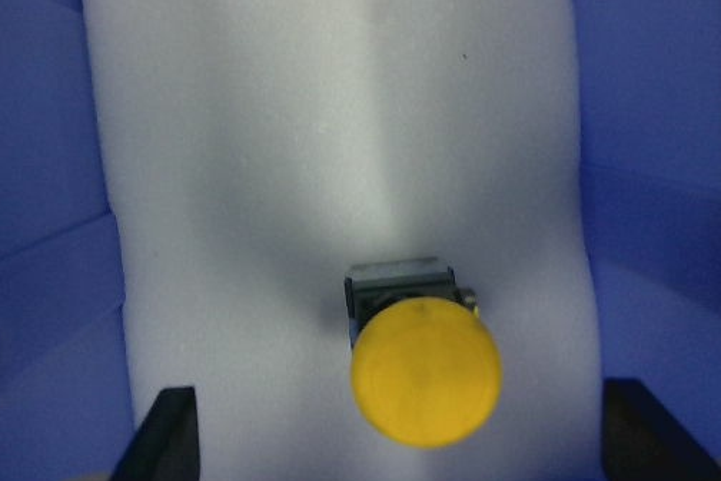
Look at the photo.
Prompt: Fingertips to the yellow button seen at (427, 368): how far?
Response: I estimate 1.1cm.

